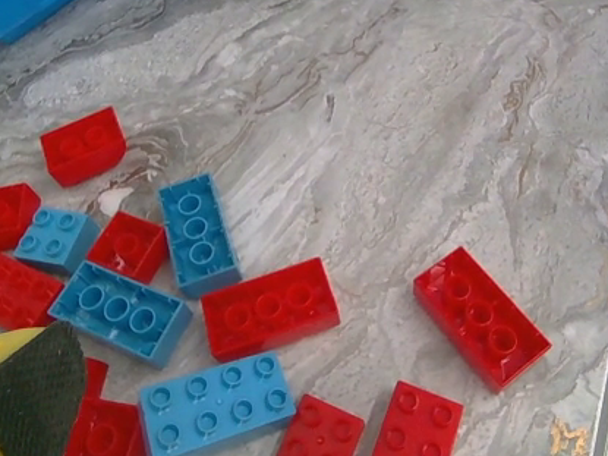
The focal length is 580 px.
Q1. Up or down: which image direction moves the gripper toward the blue brick located at (217,406)?
A1. Down

Q2. In the frame, which way do you look from the red brick located at (482,317) to find the blue brick located at (217,406): down or up?
A2. Down

Q3. If the gripper moves right, does it get farther from the red brick located at (482,317)?
A3. No

Q4. In image terms, is the needed movement of the blue brick located at (217,406) to the left or to the right to align it with the gripper?
A4. Right

